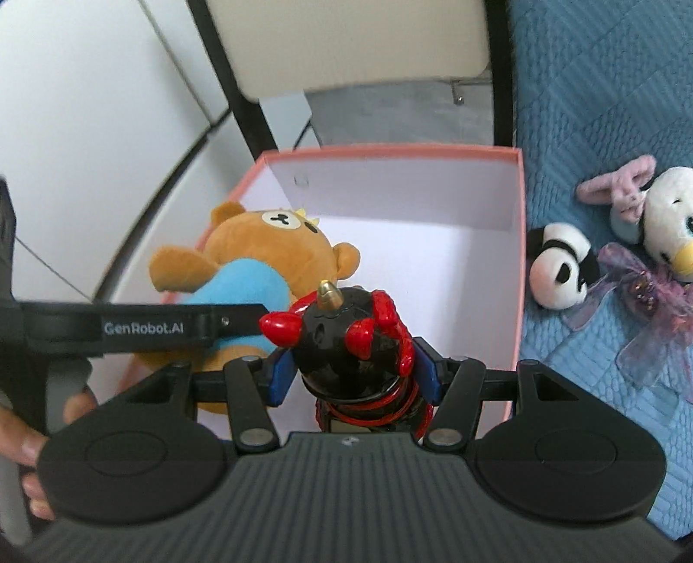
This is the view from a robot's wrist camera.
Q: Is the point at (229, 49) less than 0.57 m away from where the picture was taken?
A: Yes.
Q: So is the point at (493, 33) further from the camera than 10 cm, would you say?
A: Yes.
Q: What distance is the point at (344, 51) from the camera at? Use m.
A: Maybe 0.269 m.
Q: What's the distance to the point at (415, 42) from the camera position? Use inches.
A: It's 9.4 in away.
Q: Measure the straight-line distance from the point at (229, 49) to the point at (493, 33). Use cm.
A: I get 29.2 cm.
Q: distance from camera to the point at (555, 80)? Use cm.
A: I'd say 18.9 cm.
